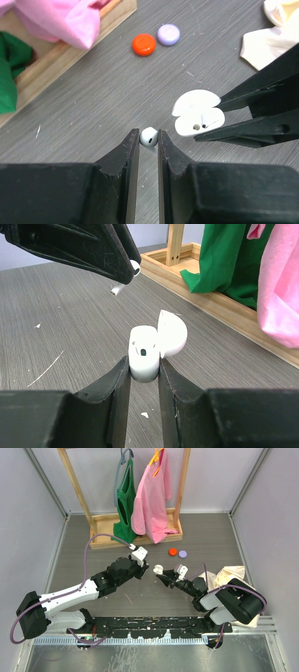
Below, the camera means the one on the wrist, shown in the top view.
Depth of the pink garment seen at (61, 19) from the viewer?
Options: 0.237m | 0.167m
0.237m
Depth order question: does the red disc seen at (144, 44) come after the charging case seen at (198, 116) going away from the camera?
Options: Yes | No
Yes
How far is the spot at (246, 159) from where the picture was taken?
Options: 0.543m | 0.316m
0.316m
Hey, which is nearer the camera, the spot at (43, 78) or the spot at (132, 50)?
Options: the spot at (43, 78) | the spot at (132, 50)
the spot at (43, 78)
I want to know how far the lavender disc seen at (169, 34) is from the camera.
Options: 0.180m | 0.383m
0.383m
